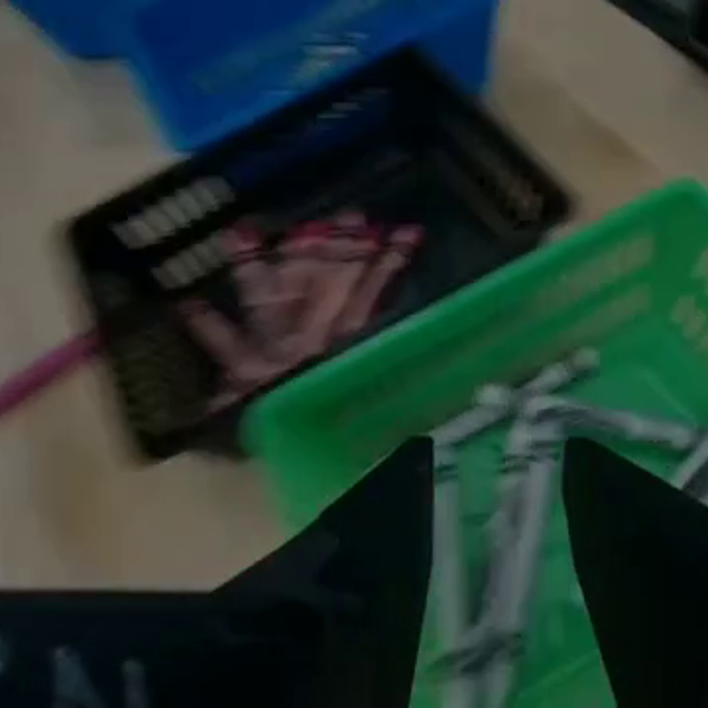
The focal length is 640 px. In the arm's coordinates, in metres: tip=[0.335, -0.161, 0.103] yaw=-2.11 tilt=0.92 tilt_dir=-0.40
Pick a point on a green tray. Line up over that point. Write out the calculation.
Green tray: at (663, 288)
Where the gripper would land: (541, 598)
Gap right in the image ≈ 0.051 m
Gap up in the image ≈ 0.096 m
Image right, in the arm's axes = (cos(yaw), sin(yaw)) = (cos(-2.11), sin(-2.11)) = (-0.513, -0.858)
Image up, in the arm's axes = (-sin(yaw), cos(yaw)) = (0.858, -0.513)
Move = gap right · image right + gap up · image up = 0.051 · (-0.513, -0.858) + 0.096 · (0.858, -0.513) = (0.056, -0.093) m
New position = tip + move = (0.335, -0.161) + (0.056, -0.093) = (0.391, -0.254) m
Distance to move = √(0.056² + (-0.093)²) = 0.109 m
Lined up before the move (within 0.02 m)? 0.109 ≥ 0.02, so no
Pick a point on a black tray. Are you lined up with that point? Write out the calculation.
Black tray: at (388, 146)
Where the gripper would land: (541, 598)
Gap right in the image ≈ -0.048 m
Gap up in the image ≈ 0.180 m
Image right, in the arm's axes = (cos(yaw), sin(yaw)) = (cos(-2.11), sin(-2.11)) = (-0.513, -0.858)
Image up, in the arm's axes = (-sin(yaw), cos(yaw)) = (0.858, -0.513)
Move = gap right · image right + gap up · image up = -0.048 · (-0.513, -0.858) + 0.180 · (0.858, -0.513) = (0.179, -0.051) m
New position = tip + move = (0.335, -0.161) + (0.179, -0.051) = (0.514, -0.212) m
Distance to move = √(0.179² + (-0.051)²) = 0.186 m
Lined up (within 0.02 m)? 0.186 ≥ 0.02, so no
